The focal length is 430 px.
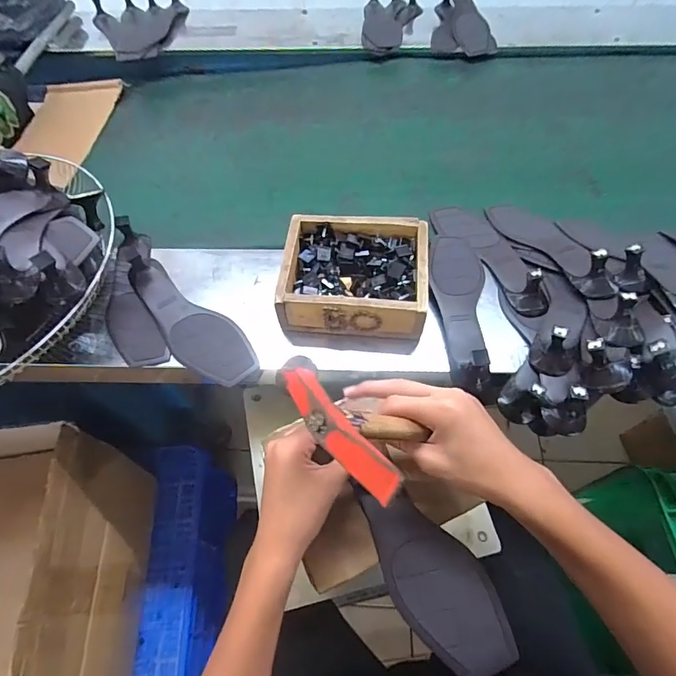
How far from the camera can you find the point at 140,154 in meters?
0.822

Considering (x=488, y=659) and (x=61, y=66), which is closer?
(x=488, y=659)

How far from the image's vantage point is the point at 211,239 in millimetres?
725

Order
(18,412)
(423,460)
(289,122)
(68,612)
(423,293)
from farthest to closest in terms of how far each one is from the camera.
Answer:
(289,122) > (18,412) > (68,612) > (423,293) > (423,460)

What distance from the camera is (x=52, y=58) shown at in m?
1.033

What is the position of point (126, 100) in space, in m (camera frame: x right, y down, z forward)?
(-0.460, -0.517, 0.930)

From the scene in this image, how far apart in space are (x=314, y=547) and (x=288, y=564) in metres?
0.050

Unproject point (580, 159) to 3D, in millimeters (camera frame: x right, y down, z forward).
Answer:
(426, -313, 753)

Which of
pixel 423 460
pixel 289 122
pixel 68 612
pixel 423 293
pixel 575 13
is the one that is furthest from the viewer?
pixel 575 13

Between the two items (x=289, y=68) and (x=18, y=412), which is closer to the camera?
(x=18, y=412)

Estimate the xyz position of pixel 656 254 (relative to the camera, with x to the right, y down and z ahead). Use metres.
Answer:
(0.433, -0.113, 0.582)

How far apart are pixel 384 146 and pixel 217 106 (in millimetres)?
386

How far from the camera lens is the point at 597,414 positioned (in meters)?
1.289

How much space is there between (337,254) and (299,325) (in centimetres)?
11.7

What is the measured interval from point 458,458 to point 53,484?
1.943 ft

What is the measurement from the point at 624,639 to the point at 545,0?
2.082m

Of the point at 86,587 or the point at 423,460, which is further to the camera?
the point at 86,587

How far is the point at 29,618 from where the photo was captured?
0.545 m

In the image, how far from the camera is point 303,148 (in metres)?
0.842

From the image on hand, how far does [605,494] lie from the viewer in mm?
734

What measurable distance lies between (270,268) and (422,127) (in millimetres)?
465

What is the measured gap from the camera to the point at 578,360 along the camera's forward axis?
1.630ft

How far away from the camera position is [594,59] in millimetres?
870
